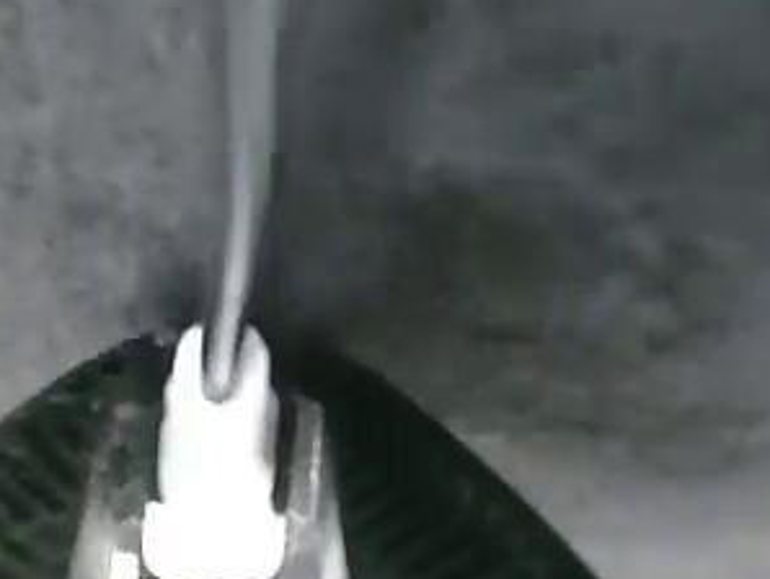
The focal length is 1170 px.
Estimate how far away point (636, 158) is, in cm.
8.7
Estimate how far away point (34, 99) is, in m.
0.095
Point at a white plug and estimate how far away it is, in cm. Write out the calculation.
Location: (215, 531)
Endpoints: (161, 456), (275, 456)
Size in pixels = 275 − 161 = 114 px
Real size ≈ 1.2 cm
Distance = focal length × real size ÷ size in pixels = 1170 × 1.2 ÷ 114 = 12.3 cm
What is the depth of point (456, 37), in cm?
7.9
